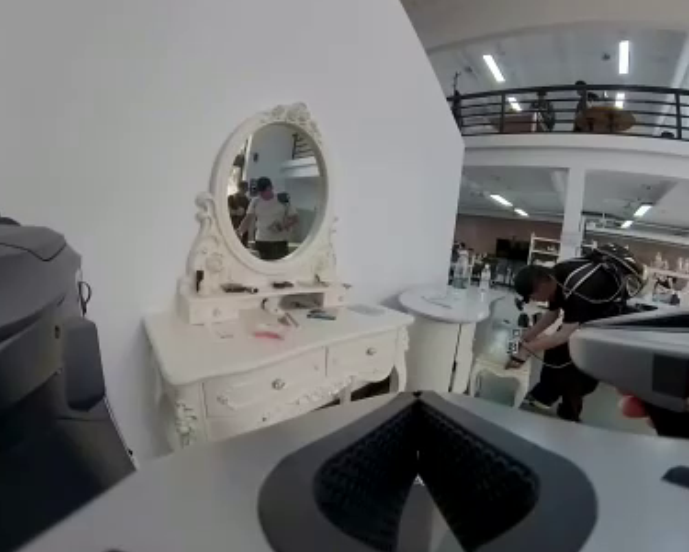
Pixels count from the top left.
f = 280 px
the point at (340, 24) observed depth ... 1062mm
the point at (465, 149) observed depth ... 3805mm
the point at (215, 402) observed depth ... 679mm
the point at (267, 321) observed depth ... 1007mm
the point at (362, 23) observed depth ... 1142mm
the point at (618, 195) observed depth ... 3197mm
